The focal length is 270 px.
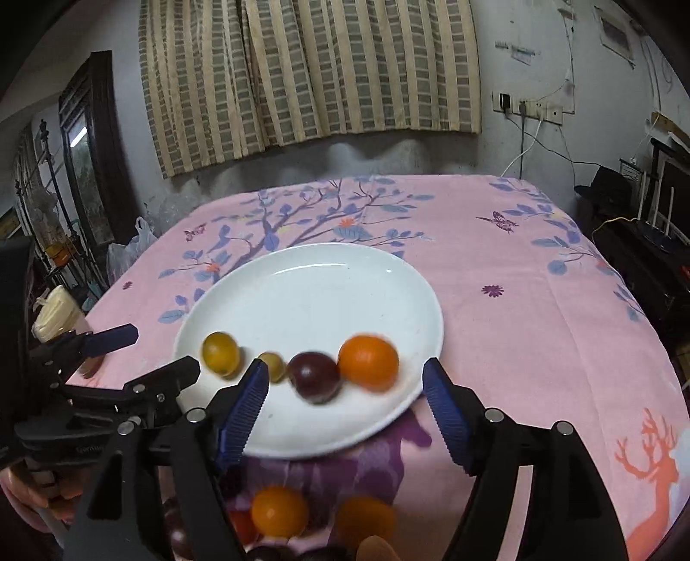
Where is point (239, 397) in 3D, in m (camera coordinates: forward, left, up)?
(0.085, 0.038, -0.037)

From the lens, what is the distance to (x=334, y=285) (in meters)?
0.30

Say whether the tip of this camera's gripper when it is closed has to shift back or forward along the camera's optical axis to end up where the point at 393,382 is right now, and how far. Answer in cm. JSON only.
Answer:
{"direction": "forward", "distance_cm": 5.8}

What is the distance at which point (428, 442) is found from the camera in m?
0.16

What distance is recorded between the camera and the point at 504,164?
841 mm

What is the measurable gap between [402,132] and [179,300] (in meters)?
0.93

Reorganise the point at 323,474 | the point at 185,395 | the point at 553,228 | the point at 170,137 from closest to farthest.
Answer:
the point at 323,474 → the point at 185,395 → the point at 553,228 → the point at 170,137

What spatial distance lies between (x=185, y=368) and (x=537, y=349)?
27.5 cm

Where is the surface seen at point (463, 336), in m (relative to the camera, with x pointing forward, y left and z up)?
(0.225, -0.107, -0.038)

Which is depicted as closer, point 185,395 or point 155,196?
point 185,395

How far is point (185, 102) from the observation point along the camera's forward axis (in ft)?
2.50

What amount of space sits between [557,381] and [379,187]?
480 mm

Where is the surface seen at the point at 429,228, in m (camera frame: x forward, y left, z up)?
(0.386, -0.127, 0.101)

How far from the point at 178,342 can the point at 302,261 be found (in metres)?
0.18

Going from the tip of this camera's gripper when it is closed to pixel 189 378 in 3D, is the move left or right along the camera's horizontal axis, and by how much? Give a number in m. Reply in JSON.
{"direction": "left", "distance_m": 0.094}

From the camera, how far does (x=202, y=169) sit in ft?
3.43

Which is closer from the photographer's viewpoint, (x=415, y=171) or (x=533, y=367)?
(x=533, y=367)

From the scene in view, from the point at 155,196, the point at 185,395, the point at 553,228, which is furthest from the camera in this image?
the point at 155,196

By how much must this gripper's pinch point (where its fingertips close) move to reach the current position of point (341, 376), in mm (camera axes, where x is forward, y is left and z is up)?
(77, 5, -29)

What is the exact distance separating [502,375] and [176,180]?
1520mm

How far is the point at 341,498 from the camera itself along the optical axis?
0.14 metres

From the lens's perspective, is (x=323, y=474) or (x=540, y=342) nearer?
(x=323, y=474)

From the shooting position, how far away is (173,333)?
28.4cm

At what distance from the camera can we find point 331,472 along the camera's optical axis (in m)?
0.15

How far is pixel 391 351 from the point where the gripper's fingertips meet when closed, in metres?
0.06

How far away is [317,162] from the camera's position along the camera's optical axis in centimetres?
98.4

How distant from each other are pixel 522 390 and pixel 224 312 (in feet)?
1.01
